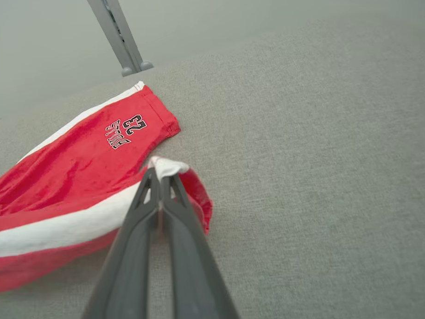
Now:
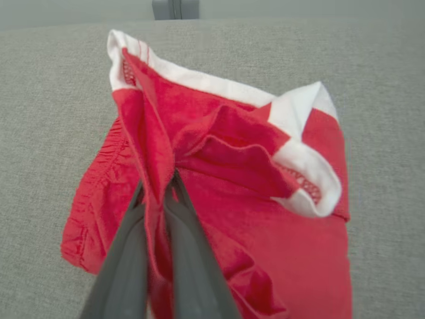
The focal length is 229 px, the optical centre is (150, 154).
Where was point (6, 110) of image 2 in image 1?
[36, 140]
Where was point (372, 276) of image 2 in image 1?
[227, 146]
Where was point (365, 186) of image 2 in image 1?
[222, 112]
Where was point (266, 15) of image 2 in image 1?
[199, 60]
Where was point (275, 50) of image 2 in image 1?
[177, 71]
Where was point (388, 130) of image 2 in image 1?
[233, 86]
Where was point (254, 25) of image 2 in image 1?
[167, 63]
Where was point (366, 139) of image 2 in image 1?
[222, 93]
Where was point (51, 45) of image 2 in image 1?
[57, 104]
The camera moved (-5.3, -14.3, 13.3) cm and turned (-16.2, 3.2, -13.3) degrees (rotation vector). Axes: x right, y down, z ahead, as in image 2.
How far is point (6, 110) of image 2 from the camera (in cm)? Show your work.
In image 1: (36, 140)
Lens distortion: small
Corrected for the turn = (36, 140) rotated by (16.2, -3.2, 13.3) degrees = (25, 40)
Parallax in y = 40 - 110 = -70 px
Pixels from centre = 40 - 154 = -114 px
Depth = (focal length * move down - pixels from centre * move ahead) / parallax = (229 * (-14.3) - (-114) * 13.3) / (-70) = (-3274.7 - (-1516.2)) / (-70) = -1758.5 / (-70) = 25.1 cm
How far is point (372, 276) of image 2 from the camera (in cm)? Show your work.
In image 1: (227, 146)
Lens distortion: too large to triangulate
Estimated depth: about 13.6 cm
